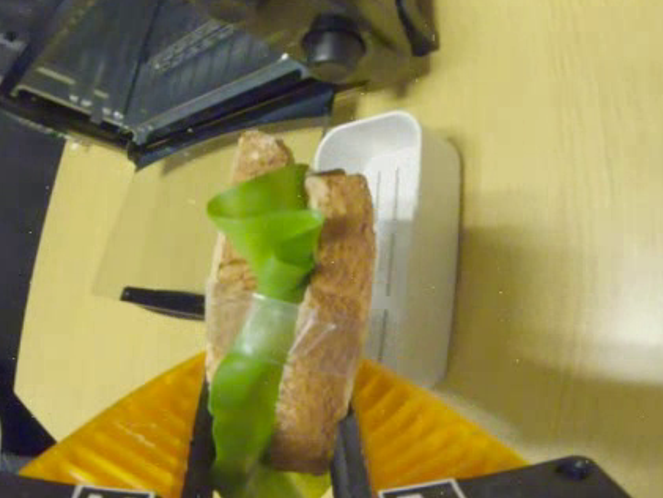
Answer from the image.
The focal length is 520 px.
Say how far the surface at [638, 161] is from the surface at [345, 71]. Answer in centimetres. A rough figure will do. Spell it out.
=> sixteen centimetres
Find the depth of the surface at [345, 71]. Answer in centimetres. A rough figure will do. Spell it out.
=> twenty-five centimetres
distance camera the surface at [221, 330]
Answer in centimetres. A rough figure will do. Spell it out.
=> eleven centimetres
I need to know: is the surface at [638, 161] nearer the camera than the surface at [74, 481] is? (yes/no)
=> no
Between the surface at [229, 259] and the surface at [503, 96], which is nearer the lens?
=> the surface at [229, 259]
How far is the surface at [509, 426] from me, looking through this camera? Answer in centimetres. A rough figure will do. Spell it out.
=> twenty-one centimetres
